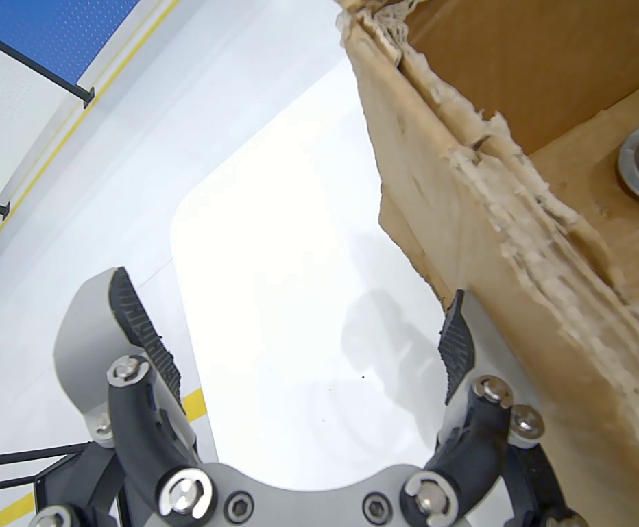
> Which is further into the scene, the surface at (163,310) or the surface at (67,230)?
The surface at (67,230)
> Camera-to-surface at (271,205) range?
Around 0.32 meters
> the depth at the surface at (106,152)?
Around 2.01 meters
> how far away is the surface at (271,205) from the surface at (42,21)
Around 2.75 meters
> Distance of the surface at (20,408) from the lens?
Around 1.79 meters
